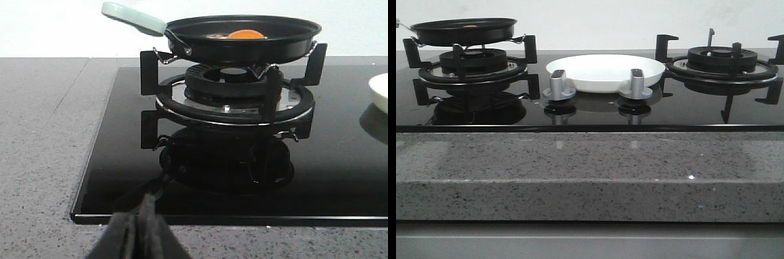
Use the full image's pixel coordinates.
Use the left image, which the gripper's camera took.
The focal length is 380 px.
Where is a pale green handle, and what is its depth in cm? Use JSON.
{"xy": [134, 17], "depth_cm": 33.7}
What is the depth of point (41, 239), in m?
0.23
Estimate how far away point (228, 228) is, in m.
0.24
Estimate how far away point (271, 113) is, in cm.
38.2
